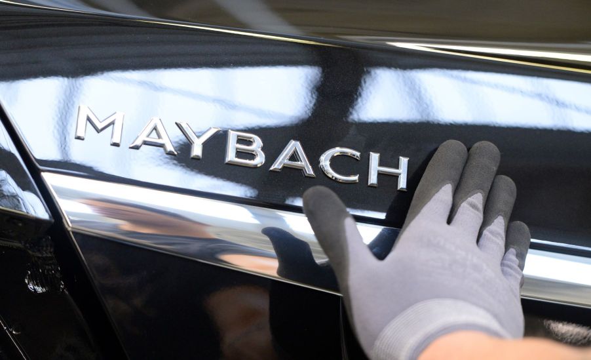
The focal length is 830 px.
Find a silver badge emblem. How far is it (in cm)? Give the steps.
Position in the image: (240, 147)
Endpoints: (77, 120), (405, 176)
Apparent size = sqrt((405 - 77)**2 + (176 - 120)**2) = 333 px
True size ~ 22.1 cm
Distance from the camera = focal length * true size / apparent size = 830 * 22.1 / 333 = 55.1 cm
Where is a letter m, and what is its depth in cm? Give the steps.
Position in the image: (99, 124)
Endpoints: (78, 119), (122, 129)
Apparent size = sqrt((122 - 78)**2 + (129 - 119)**2) = 45 px
True size ~ 3.0 cm
Distance from the camera = focal length * true size / apparent size = 830 * 3.0 / 45 = 55.3 cm
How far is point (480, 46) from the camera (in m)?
0.588
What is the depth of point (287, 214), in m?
0.553
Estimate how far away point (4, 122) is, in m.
0.541
